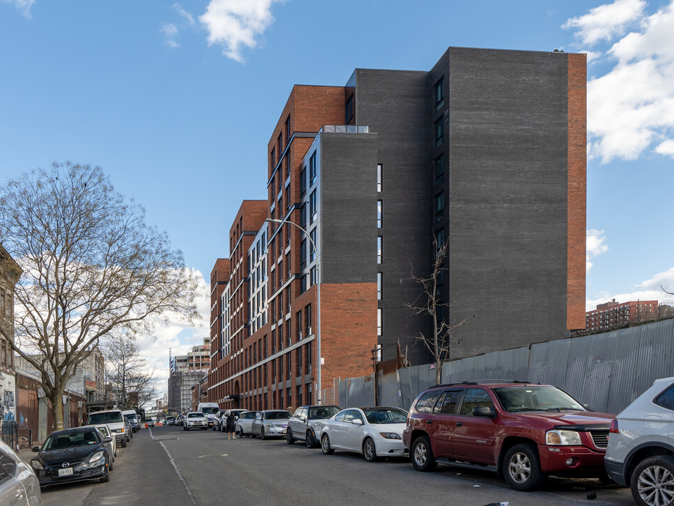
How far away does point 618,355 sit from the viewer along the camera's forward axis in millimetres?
15749

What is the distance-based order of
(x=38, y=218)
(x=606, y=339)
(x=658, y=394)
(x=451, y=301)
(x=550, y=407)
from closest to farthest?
1. (x=658, y=394)
2. (x=550, y=407)
3. (x=606, y=339)
4. (x=38, y=218)
5. (x=451, y=301)

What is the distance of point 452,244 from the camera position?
47308mm

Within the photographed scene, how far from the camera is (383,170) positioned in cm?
5203

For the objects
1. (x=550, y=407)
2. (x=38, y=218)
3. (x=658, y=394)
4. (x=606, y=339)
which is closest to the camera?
(x=658, y=394)

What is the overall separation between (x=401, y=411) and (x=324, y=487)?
21.4 ft

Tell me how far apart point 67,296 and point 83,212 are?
11.5 feet

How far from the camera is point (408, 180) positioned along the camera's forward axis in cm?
5189

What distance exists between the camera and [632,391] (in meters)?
15.2

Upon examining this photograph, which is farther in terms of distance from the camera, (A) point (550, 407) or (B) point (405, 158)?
(B) point (405, 158)

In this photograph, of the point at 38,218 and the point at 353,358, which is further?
the point at 353,358

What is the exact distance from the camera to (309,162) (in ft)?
173

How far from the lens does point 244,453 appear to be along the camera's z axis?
75.9ft

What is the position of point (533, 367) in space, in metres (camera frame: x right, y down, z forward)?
(5.32, 3.08, 19.11)

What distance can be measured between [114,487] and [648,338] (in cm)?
1195

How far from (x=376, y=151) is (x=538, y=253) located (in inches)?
522

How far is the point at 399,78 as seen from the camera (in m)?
52.7

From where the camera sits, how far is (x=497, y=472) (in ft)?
39.3

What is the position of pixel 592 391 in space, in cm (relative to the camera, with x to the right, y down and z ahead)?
(598, 323, 1654)

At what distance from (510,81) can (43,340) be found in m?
35.3

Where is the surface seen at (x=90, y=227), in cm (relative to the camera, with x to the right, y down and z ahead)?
(-1036, -108, 2984)

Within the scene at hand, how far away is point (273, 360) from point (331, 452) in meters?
44.1
